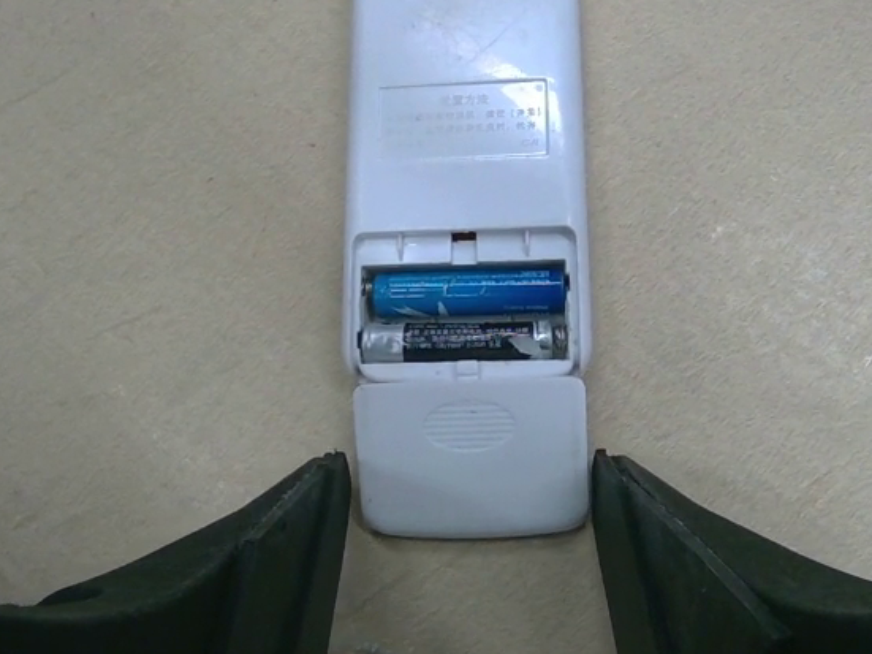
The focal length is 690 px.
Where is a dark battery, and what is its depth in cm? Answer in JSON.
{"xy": [409, 341], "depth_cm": 15.0}
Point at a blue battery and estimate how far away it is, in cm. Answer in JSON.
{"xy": [469, 292], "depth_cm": 15.0}
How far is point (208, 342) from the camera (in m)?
0.168
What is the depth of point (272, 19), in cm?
18.2
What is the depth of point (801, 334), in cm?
15.6
